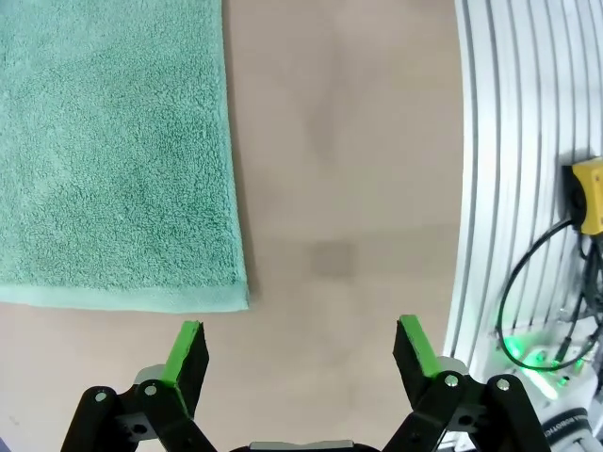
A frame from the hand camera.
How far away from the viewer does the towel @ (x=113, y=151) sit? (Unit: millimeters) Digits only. 189
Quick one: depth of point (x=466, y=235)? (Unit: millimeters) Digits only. 349
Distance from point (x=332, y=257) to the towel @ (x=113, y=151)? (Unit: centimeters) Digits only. 15.3
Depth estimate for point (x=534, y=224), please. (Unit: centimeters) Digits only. 34.2
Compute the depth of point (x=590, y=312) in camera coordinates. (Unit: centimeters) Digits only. 34.3
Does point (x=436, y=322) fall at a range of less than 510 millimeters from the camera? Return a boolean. true
